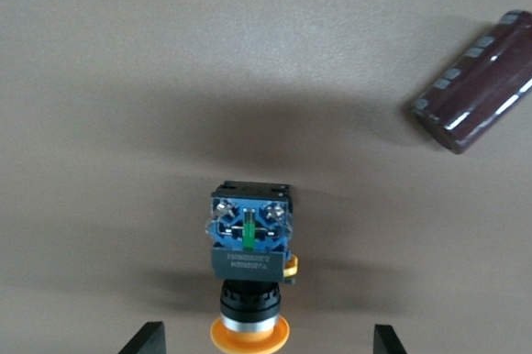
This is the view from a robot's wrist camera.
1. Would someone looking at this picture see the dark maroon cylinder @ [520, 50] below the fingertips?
no
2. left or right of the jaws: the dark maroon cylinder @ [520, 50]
right
